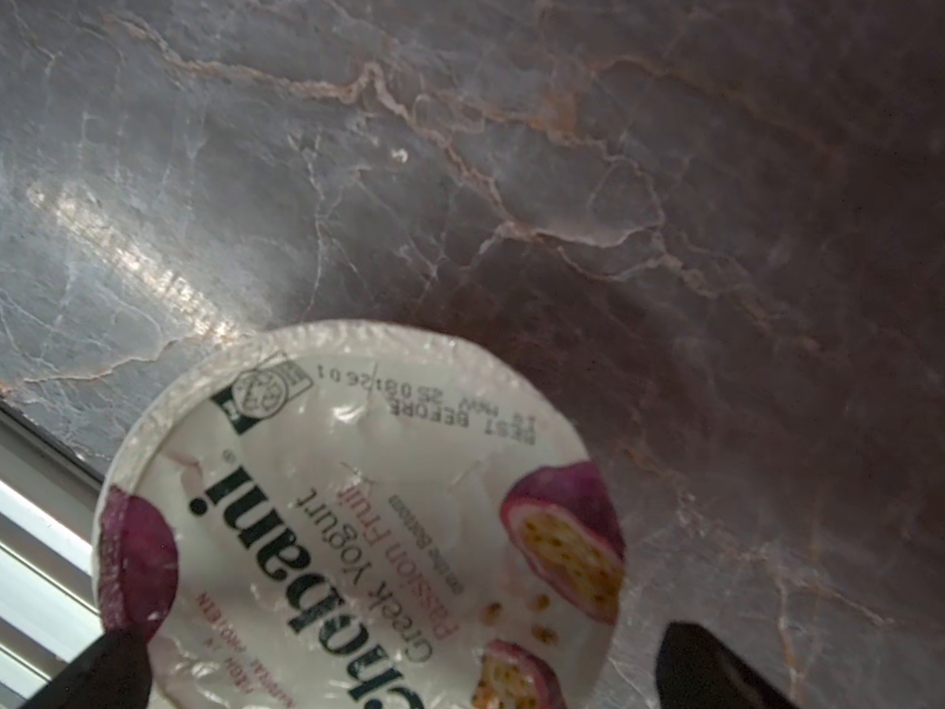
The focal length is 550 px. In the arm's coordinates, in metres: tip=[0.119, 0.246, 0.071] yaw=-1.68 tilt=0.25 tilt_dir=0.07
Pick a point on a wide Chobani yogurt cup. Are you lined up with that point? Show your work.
Wide Chobani yogurt cup: at (358, 536)
Spot straight below the gripper: (399, 625)
Offset right in the image ≈ -0.008 m
Offset up in the image ≈ 0.017 m
Image right, in the arm's axes = (cos(yaw), sin(yaw)) = (cos(-1.68), sin(-1.68)) = (-0.109, -0.994)
Image up, in the arm's axes = (-sin(yaw), cos(yaw)) = (0.994, -0.109)
Move = offset right × image right + offset up × image up = -0.008 × (-0.109, -0.994) + 0.017 × (0.994, -0.109) = (0.018, 0.006) m
Target = tip + move = (0.119, 0.246) + (0.018, 0.006) = (0.137, 0.252) m
Distance to move = √(0.018² + 0.006²) = 0.019 m
Lined up (within 0.02 m)? 0.019 < 0.02, so yes
